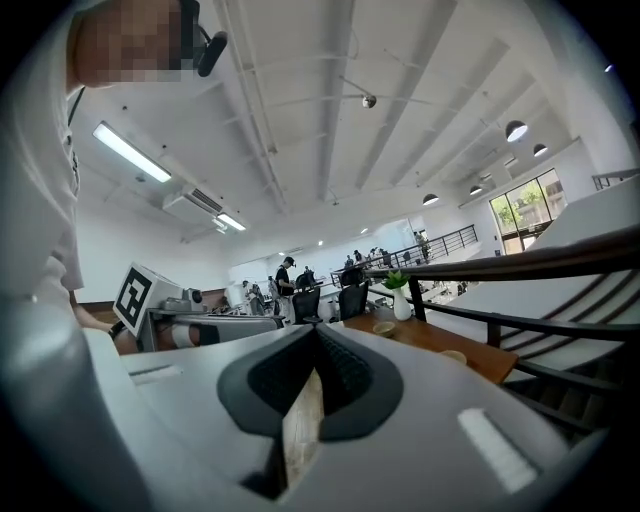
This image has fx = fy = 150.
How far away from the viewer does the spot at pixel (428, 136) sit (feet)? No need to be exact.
10

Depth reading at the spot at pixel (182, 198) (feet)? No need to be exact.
7

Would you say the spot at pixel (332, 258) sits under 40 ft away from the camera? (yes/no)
yes

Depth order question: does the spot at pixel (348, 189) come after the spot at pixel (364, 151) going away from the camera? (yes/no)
yes

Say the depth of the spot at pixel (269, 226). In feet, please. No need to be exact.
18

